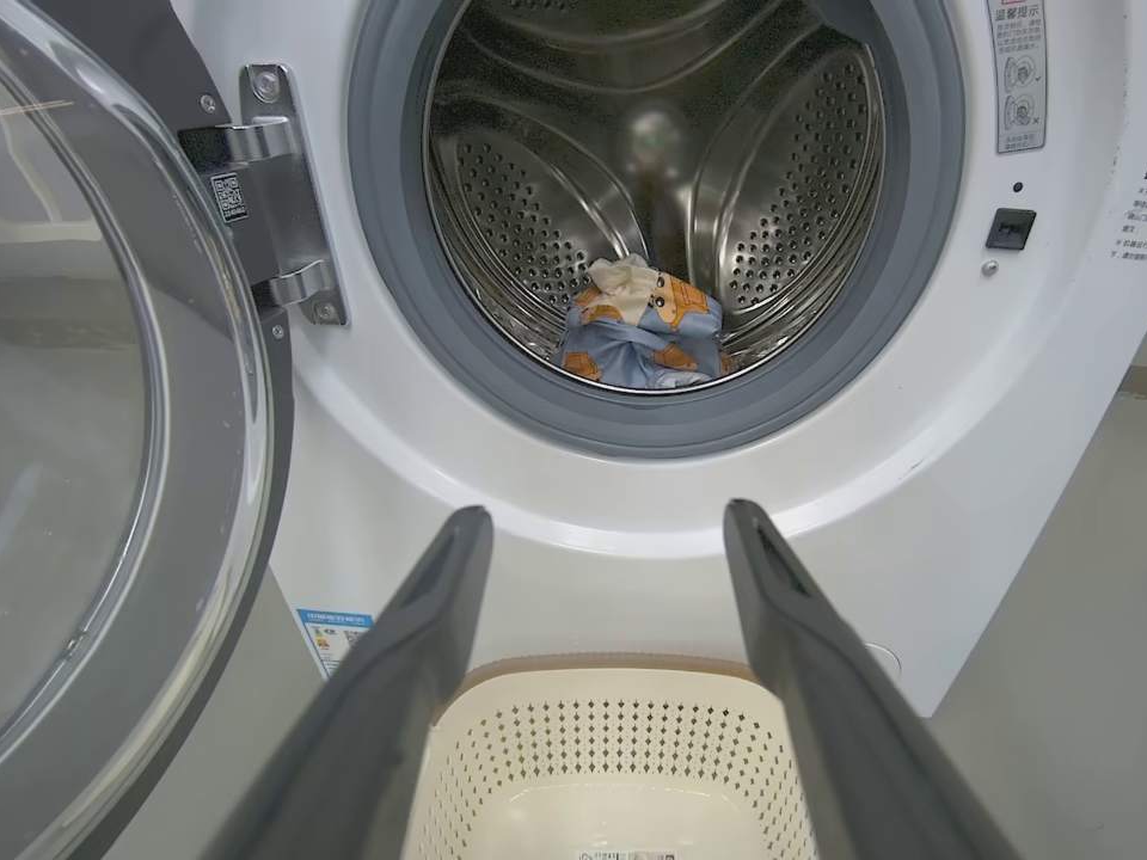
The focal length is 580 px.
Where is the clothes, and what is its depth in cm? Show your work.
Location: (645, 330)
Opposite edges: (569, 309), (719, 341)
Size in the image = √((719 − 569)² + (341 − 309)²) = 153 px
Actual size ≈ 12.6 cm
Depth = focal length × actual size / size in the image = 580 × 12.6 / 153 = 47.8 cm
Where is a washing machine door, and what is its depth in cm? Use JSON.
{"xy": [65, 418], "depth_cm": 20.6}
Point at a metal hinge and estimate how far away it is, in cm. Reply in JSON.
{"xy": [274, 203], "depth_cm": 28.4}
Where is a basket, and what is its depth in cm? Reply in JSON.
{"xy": [609, 728], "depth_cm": 47.0}
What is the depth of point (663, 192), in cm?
62.2
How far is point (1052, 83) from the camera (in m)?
0.263
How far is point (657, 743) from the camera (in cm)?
47.6
